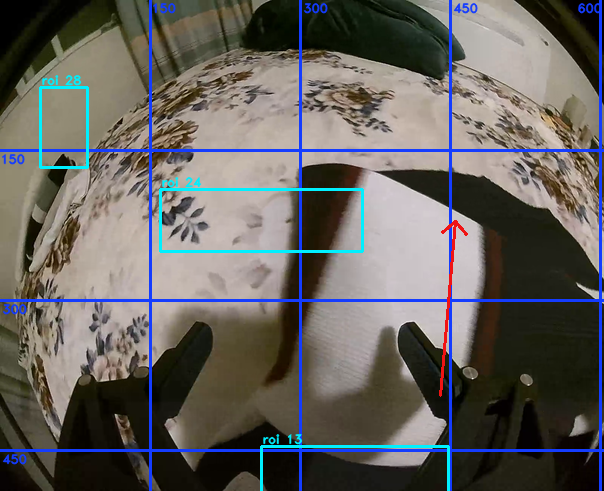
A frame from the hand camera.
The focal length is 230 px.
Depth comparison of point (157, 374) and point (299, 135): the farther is point (299, 135).
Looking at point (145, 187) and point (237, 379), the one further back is point (145, 187).
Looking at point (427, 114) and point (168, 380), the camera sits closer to point (168, 380).
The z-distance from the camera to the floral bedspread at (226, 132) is 324mm.
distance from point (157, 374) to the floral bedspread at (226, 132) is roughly 363mm
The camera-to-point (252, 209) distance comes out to 238mm.
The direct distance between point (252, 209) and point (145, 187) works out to 199mm.
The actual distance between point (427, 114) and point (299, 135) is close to 255mm.
